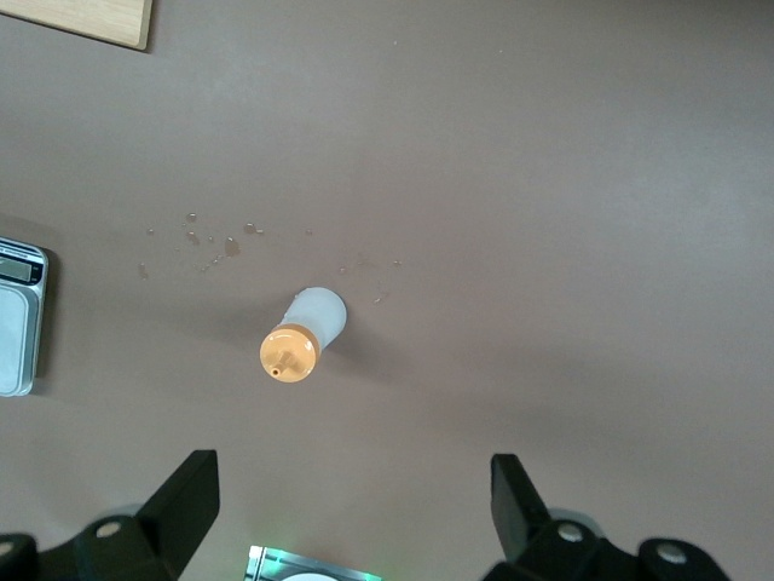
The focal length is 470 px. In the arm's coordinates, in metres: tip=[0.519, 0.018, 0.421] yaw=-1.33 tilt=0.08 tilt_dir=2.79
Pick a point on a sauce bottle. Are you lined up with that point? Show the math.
Sauce bottle: pixel (302, 340)
Where the gripper would land: (393, 278)
Offset right in the image ≈ -0.079 m
Offset up in the image ≈ -0.033 m
Image right, in the arm's axes = (cos(yaw), sin(yaw)) = (cos(-1.33), sin(-1.33)) = (0.238, -0.971)
Image up, in the arm's axes = (-sin(yaw), cos(yaw)) = (0.971, 0.238)
Move = offset right * image right + offset up * image up = -0.079 * (0.238, -0.971) + (-0.033) * (0.971, 0.238) = (-0.051, 0.069) m
New position = tip + move = (0.519, 0.018) + (-0.051, 0.069) = (0.468, 0.087) m
Length of the move = sqrt((-0.051)^2 + 0.069^2) = 0.086 m
Lined up (within 0.02 m)? 0.086 >= 0.02, so no
